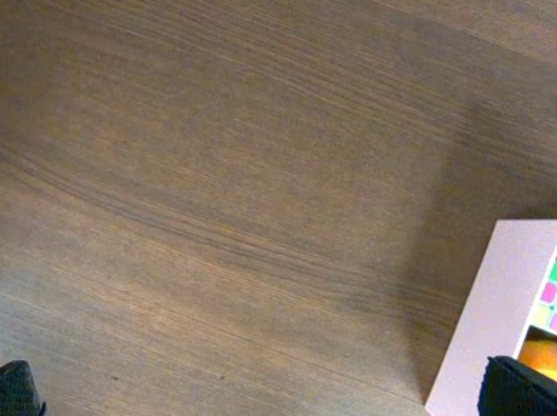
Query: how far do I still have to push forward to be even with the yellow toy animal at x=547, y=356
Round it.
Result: Roughly 22 cm
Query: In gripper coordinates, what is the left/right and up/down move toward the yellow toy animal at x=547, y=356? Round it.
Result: Right: 23 cm, down: 19 cm
